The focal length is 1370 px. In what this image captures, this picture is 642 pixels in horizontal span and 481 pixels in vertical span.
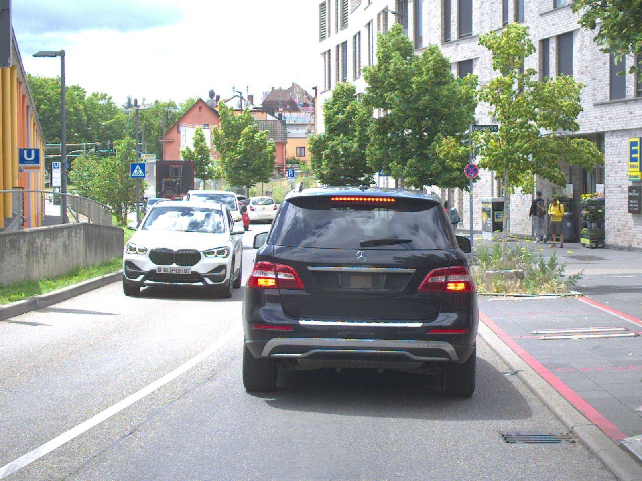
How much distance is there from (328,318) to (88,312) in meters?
9.60

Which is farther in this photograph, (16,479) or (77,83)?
(77,83)

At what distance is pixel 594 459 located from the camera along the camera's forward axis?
8.71m

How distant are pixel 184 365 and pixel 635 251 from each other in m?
27.7

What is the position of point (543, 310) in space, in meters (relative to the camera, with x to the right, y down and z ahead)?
(3.24, 1.01, 20.00)

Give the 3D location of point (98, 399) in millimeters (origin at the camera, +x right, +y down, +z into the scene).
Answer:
(-1764, 1259, 10940)

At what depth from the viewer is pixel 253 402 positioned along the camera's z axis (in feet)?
36.1

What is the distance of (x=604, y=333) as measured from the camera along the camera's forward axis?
16.4 m

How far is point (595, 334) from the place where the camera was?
1643 centimetres

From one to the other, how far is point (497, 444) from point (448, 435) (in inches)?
18.1

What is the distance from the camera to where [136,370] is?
12.9m

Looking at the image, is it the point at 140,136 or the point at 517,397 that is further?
the point at 140,136

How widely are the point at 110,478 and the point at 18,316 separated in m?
10.4

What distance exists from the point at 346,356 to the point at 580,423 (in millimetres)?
1773

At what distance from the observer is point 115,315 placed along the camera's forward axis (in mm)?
18824

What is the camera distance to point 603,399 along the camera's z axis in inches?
445

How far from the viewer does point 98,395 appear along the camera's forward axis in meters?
11.2

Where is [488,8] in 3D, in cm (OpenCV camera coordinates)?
(670, -924, 5496)

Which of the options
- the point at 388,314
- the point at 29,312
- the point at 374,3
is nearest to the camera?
the point at 388,314

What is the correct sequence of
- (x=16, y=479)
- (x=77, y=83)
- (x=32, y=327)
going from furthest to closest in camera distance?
(x=77, y=83) → (x=32, y=327) → (x=16, y=479)

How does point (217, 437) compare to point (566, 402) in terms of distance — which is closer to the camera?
point (217, 437)

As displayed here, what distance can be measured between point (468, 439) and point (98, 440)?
2.51m

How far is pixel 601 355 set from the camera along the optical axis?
14262 mm
